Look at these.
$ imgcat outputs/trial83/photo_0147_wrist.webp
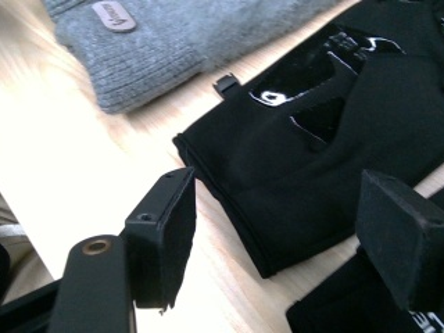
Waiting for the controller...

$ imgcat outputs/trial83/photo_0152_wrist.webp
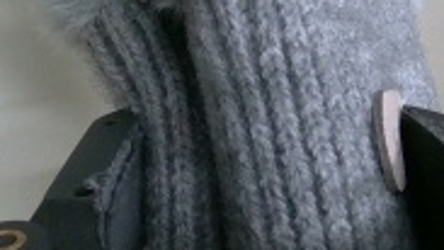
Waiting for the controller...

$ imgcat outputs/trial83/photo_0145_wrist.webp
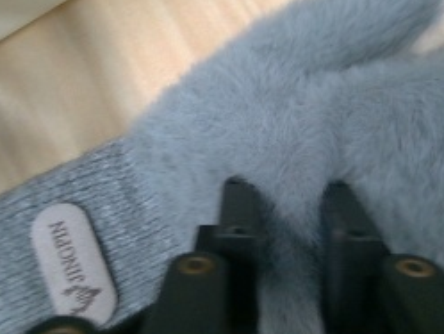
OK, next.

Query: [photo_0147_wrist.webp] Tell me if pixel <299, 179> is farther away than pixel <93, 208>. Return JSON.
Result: {"answer": false}
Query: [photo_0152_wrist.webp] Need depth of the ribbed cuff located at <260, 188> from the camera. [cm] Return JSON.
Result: {"answer_cm": 8.1}
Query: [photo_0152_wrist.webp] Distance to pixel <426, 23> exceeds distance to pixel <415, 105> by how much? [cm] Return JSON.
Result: {"answer_cm": 8.6}
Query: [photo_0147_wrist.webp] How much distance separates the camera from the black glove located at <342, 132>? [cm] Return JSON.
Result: {"answer_cm": 12.9}
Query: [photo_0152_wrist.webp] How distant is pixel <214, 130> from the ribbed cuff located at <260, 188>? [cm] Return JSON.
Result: {"answer_cm": 1.2}
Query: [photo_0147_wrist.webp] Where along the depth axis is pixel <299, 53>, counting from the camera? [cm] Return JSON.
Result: {"answer_cm": 16.3}
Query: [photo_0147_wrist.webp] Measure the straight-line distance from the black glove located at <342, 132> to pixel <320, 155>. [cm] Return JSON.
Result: {"answer_cm": 1.5}
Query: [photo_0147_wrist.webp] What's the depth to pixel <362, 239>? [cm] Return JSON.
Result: {"answer_cm": 8.7}
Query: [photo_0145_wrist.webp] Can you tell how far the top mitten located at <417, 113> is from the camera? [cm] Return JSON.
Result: {"answer_cm": 11.7}
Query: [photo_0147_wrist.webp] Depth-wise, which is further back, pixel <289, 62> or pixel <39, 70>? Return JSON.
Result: {"answer": "pixel <39, 70>"}
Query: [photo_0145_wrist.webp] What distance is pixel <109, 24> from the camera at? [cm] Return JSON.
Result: {"answer_cm": 19.5}
